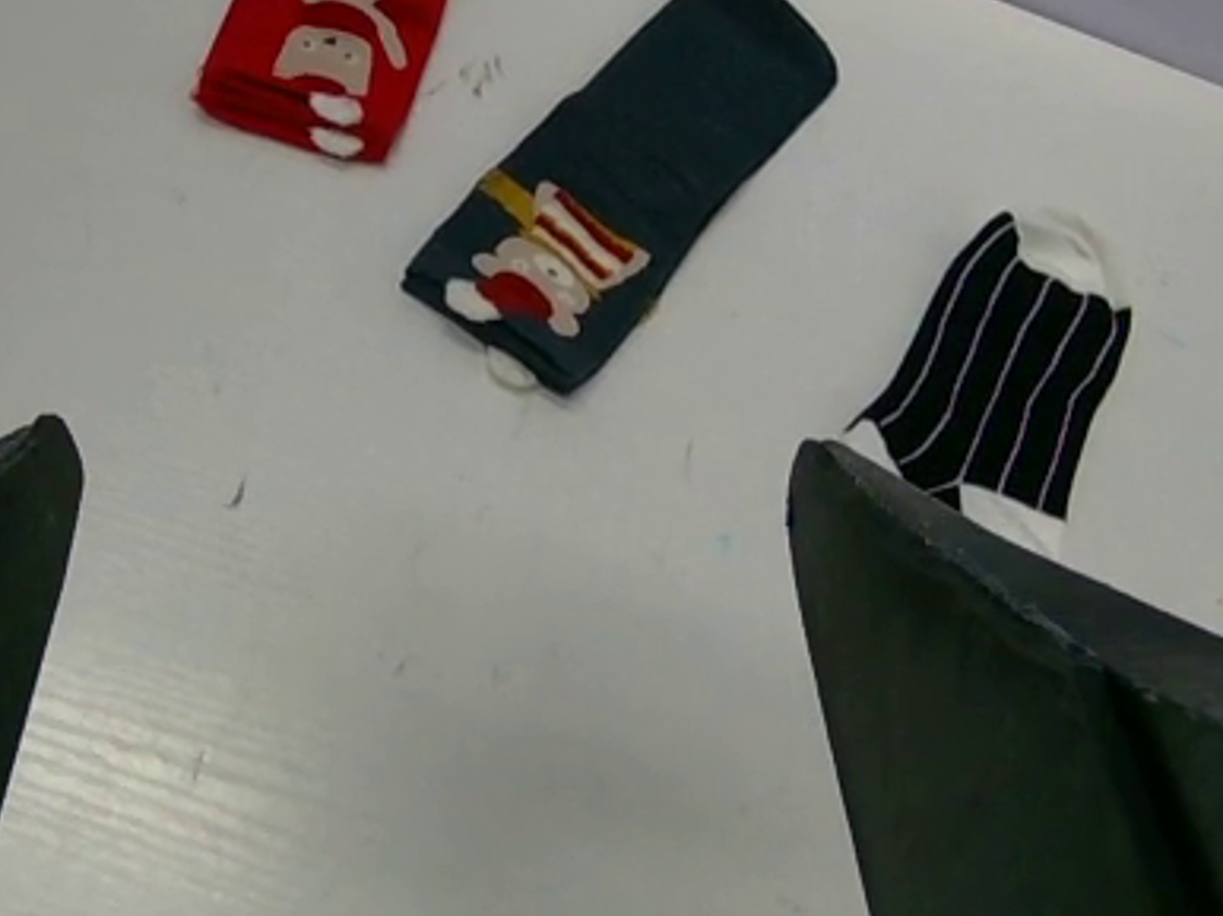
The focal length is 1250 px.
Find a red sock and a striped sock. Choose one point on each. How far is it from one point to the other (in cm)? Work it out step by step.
Red sock: at (334, 20), depth ≈ 51.5 cm
Striped sock: at (1015, 353), depth ≈ 50.8 cm
Difference across the image ≈ 31.3 cm
Depth difference = 51.5 - 50.8 = 0.7 cm
Distance = √(difference across the image² + depth difference²) = √(31.3² + 0.7²) = 31.3 cm
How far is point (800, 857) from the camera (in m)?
0.400
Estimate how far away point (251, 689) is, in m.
0.390
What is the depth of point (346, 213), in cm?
48.4
